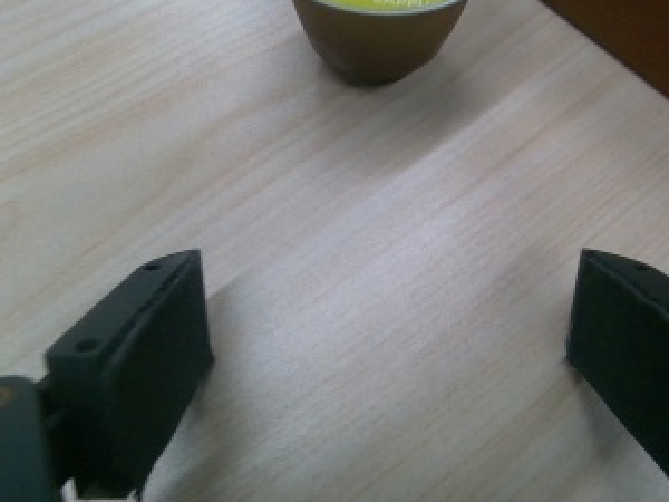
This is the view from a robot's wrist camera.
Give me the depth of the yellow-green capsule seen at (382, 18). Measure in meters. 0.10 meters.
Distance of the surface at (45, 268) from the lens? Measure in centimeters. The surface at (45, 268) sits about 12 centimeters away.
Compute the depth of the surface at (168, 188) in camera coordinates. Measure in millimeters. Estimated at 124 millimeters.
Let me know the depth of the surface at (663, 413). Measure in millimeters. The camera is 68 millimeters from the surface at (663, 413).
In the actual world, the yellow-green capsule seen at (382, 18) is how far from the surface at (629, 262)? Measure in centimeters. Roughly 7 centimeters.
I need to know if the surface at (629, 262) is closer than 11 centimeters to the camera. Yes.
